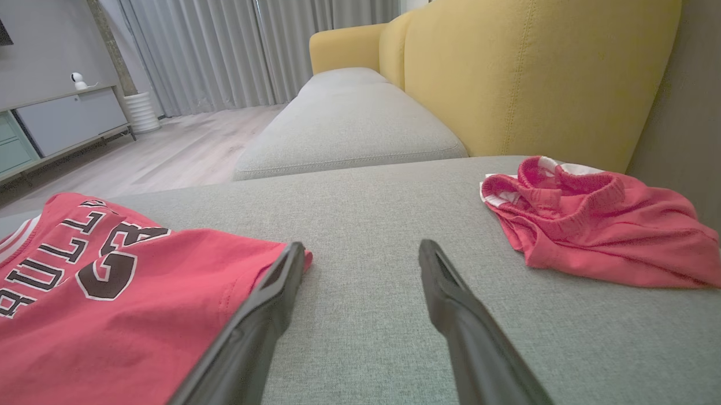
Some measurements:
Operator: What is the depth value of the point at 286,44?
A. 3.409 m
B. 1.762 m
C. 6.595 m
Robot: A
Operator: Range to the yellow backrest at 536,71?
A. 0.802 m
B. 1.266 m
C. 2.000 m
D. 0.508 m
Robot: D
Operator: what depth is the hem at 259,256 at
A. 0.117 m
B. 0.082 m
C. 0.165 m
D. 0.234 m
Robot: D
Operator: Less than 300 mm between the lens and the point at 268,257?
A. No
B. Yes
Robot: B
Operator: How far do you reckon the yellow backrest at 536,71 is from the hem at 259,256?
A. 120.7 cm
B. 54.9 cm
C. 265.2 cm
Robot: B
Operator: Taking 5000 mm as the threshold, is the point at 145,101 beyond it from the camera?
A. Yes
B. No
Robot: B
